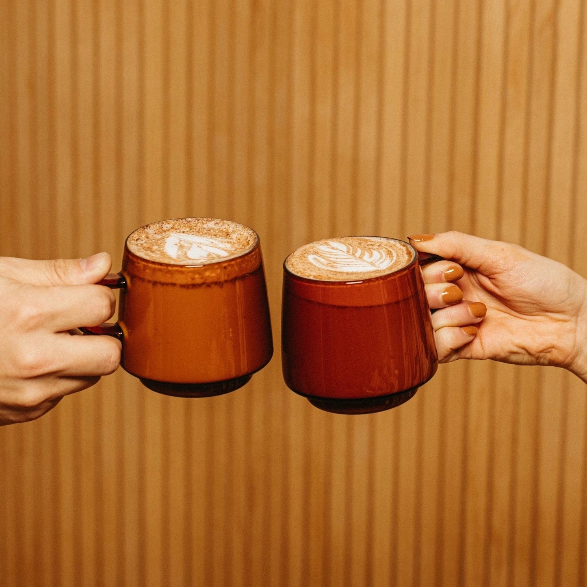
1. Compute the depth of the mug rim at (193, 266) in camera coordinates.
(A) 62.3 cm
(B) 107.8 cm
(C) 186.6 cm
(A) 62.3 cm
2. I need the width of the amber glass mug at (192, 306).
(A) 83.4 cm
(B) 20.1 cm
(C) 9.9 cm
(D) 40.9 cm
(C) 9.9 cm
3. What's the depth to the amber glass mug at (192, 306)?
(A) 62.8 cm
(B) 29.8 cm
(A) 62.8 cm
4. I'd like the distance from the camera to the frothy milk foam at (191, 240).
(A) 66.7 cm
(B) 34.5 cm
(A) 66.7 cm
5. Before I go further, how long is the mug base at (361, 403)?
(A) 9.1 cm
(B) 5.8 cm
(B) 5.8 cm
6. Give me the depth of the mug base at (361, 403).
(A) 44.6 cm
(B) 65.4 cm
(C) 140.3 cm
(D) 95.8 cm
(B) 65.4 cm
